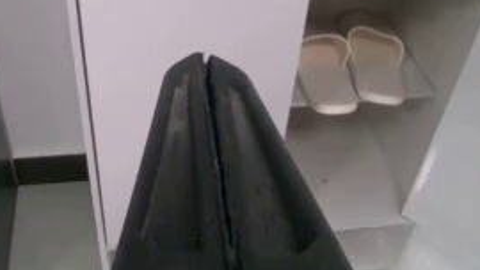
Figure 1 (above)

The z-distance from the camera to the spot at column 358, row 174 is 0.950 meters.
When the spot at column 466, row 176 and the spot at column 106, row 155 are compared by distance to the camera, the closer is the spot at column 106, row 155.
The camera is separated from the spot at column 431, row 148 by 0.811 meters.
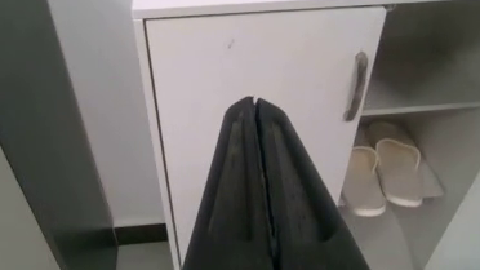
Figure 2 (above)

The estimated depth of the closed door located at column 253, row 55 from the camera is 0.422 meters.
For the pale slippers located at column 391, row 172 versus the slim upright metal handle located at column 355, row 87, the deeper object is the pale slippers.
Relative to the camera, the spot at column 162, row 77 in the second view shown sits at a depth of 0.425 meters.
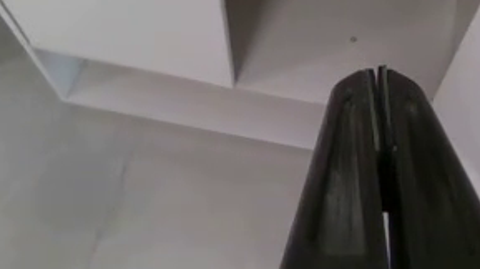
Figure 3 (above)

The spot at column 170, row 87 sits 0.815 meters from the camera.
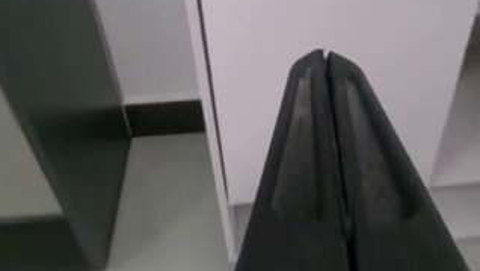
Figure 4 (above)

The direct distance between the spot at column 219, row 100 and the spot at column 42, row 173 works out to 0.204 meters.
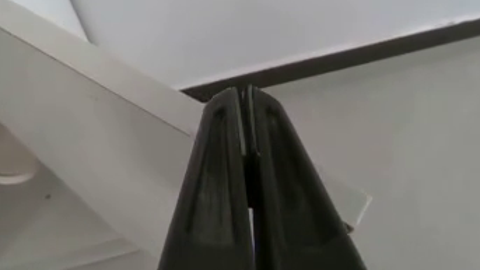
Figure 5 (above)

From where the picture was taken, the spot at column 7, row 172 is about 0.599 meters away.
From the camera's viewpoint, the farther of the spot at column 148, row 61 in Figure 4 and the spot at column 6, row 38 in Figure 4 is the spot at column 148, row 61 in Figure 4.
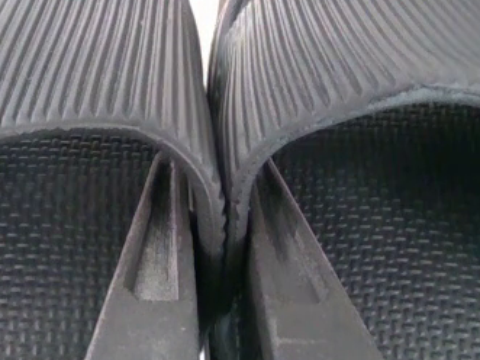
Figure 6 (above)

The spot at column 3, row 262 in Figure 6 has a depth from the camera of 0.106 meters.
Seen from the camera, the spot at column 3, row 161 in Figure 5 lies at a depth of 0.604 meters.
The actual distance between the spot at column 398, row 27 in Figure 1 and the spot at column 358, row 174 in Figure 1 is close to 0.236 meters.
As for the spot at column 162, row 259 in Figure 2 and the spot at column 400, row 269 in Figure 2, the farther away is the spot at column 162, row 259 in Figure 2.
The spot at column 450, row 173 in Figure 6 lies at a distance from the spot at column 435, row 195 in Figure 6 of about 0.008 meters.
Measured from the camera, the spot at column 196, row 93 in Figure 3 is 0.807 meters away.
